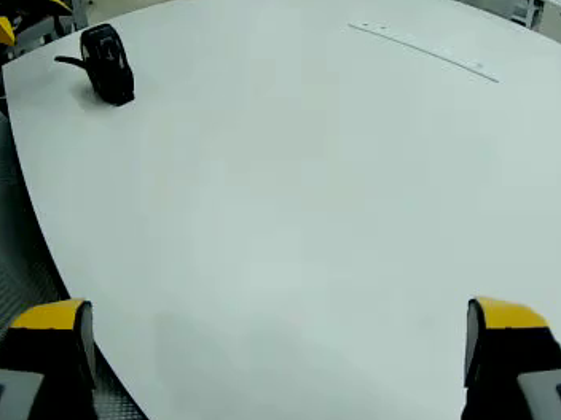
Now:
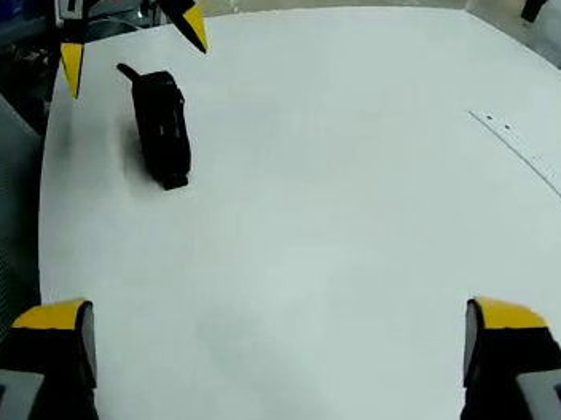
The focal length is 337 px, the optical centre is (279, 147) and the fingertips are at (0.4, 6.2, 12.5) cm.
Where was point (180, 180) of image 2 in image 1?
[127, 96]
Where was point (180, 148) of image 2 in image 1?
[125, 74]
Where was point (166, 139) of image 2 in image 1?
[112, 63]
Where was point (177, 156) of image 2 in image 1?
[123, 80]
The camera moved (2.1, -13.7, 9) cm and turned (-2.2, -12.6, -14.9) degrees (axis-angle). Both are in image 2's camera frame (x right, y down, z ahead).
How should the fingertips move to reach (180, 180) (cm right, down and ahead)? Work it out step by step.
Match in image 1: (127, 96)
Lens distortion: too large to triangulate
Depth ≈ 30.9 cm
Right of the camera ≈ -9.4 cm
Down from the camera ≈ 3.1 cm
Offset = (right, down, depth) - fingertips = (-9.4, 3.1, 30.9) - (0.4, 6.2, 12.5) = (-9.8, -3.1, 18.4) cm
Between the fingers? no
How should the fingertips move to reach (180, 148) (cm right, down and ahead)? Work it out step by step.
Match in image 1: (125, 74)
Lens distortion: too large to triangulate
Depth ≈ 30.0 cm
Right of the camera ≈ -9.0 cm
Down from the camera ≈ 0.1 cm
Offset = (right, down, depth) - fingertips = (-9.0, 0.1, 30.0) - (0.4, 6.2, 12.5) = (-9.4, -6.1, 17.5) cm
Between the fingers? no
